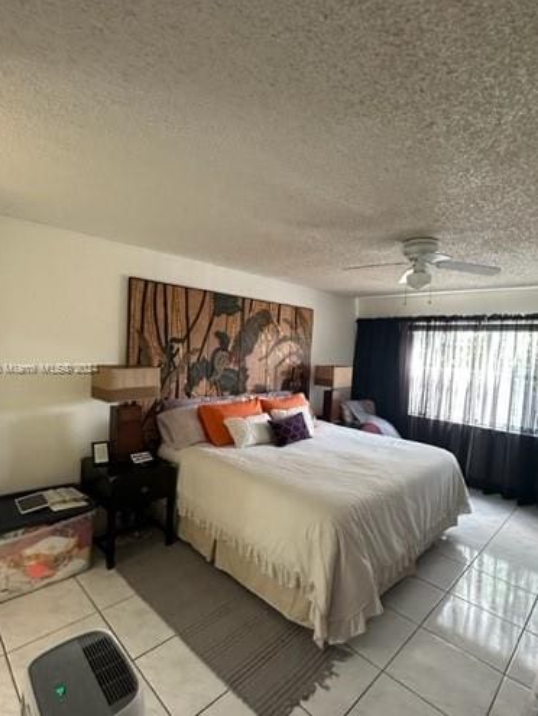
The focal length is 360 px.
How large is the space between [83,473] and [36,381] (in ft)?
2.51

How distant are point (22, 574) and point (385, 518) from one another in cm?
217

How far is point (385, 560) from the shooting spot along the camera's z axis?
2.05 metres

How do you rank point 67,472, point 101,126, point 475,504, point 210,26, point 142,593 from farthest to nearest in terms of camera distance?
point 475,504 > point 67,472 > point 142,593 > point 101,126 > point 210,26

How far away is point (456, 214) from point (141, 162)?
5.16ft

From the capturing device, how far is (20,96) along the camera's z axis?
3.93 ft

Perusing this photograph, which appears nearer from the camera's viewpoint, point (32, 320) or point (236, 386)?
point (32, 320)

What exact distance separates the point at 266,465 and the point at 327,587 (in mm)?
903

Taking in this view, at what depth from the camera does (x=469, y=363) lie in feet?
13.5

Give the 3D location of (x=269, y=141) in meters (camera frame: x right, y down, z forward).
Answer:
(0.01, -0.79, 1.34)

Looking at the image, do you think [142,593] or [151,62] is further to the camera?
[142,593]

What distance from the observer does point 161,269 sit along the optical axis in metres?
3.15

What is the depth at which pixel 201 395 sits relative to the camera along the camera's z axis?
11.3 feet

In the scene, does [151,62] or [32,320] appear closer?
[151,62]

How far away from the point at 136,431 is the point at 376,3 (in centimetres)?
281

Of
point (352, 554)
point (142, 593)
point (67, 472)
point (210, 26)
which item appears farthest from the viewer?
point (67, 472)

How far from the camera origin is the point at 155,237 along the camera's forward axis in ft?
8.89

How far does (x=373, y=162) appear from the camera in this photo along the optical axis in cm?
145

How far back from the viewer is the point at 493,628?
77.9 inches

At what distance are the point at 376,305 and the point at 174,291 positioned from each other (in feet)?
9.75

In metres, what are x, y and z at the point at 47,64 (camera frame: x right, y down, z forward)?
(-0.61, -0.81, 1.05)

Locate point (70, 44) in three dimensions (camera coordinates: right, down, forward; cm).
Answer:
(-51, -80, 97)

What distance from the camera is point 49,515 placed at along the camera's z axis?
2.24m
